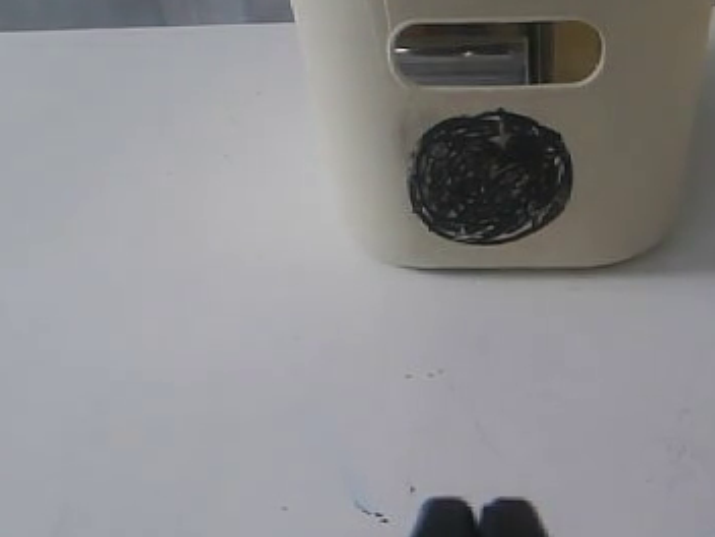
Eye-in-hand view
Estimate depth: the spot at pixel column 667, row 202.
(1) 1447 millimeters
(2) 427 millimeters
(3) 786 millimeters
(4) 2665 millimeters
(2) 427 millimeters
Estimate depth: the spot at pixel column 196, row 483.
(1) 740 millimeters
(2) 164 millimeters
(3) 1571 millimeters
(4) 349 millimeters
(4) 349 millimeters
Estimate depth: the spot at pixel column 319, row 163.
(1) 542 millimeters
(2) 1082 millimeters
(1) 542 millimeters
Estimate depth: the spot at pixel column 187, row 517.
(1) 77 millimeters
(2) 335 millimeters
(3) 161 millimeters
(2) 335 millimeters
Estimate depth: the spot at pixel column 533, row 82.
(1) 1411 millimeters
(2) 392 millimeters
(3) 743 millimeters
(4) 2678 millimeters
(2) 392 millimeters
